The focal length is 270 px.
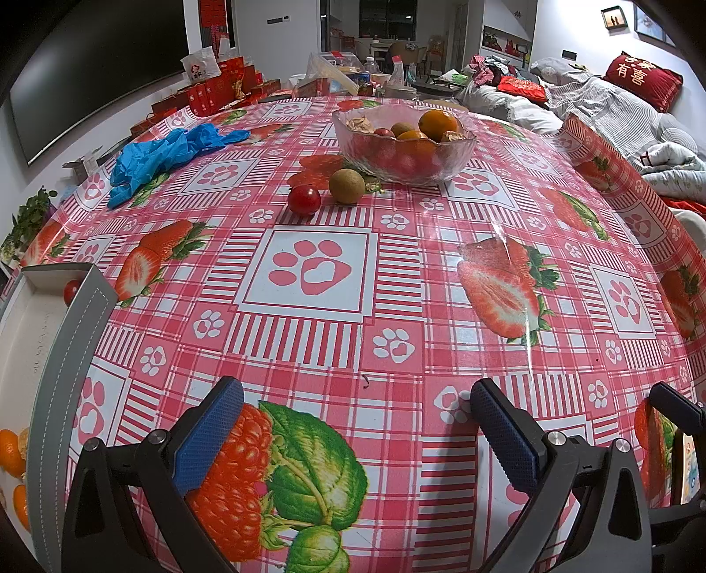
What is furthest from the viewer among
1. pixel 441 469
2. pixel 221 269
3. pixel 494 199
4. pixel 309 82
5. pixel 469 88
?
pixel 469 88

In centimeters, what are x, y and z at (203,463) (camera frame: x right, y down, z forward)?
(-5.2, 5.5, 6.9)

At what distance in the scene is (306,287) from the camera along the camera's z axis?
0.483ft

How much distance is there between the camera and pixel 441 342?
0.13m

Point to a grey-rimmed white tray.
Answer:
(66, 335)

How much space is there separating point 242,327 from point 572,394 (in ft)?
0.59

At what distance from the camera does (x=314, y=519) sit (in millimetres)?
80

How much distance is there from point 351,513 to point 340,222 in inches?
6.62

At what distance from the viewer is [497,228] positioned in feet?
0.59

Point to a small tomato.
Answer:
[71,291]

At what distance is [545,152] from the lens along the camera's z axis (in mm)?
314

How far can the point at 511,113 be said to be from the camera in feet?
3.71

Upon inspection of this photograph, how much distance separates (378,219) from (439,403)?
12.7 centimetres

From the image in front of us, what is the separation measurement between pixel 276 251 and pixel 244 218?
51mm

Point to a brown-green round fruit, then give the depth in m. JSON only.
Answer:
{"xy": [347, 186], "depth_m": 0.178}

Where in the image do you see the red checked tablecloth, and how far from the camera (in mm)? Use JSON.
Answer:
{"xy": [309, 273], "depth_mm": 153}

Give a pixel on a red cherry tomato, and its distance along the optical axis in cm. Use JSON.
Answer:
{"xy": [305, 199], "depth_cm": 17.2}

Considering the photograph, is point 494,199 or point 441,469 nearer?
point 441,469

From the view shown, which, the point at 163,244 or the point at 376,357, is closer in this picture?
the point at 376,357

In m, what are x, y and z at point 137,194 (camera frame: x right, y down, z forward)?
(-0.264, -0.130, 0.232)

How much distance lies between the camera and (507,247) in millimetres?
169

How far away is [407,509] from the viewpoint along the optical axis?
0.272ft
